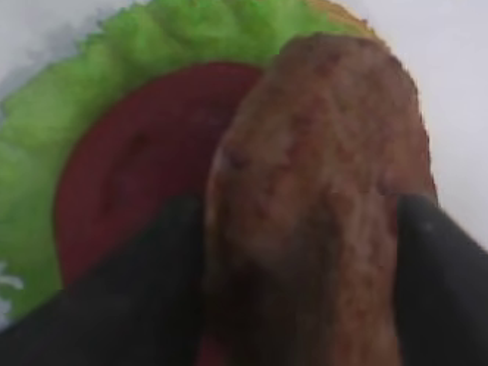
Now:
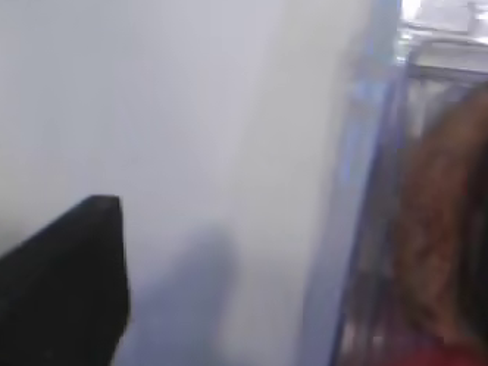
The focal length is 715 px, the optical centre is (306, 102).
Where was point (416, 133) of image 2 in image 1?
out of view
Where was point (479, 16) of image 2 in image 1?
out of view
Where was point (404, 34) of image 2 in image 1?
out of view
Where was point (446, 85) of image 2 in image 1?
out of view
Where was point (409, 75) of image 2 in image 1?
out of view
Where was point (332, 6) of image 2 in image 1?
out of view
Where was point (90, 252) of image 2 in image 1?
on the gripper
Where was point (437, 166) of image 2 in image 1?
out of view
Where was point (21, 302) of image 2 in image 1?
on the gripper
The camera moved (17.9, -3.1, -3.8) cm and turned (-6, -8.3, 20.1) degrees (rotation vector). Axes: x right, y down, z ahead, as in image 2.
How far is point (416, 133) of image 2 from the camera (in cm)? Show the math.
Same point in image 1: out of view, so can't triangulate
Depth by eye ≈ 23.6 cm
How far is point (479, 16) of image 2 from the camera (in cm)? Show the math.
Same point in image 1: out of view, so can't triangulate
Depth by eye ≈ 25.7 cm
